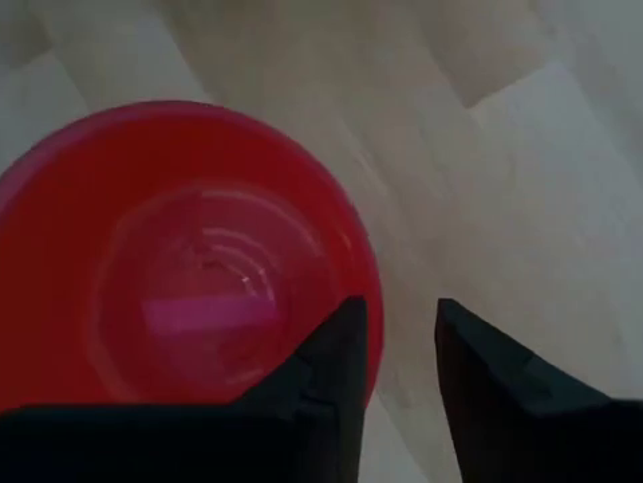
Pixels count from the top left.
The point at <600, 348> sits 16 cm from the camera.
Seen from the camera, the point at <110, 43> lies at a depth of 18 cm.
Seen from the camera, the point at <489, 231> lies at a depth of 16 cm.
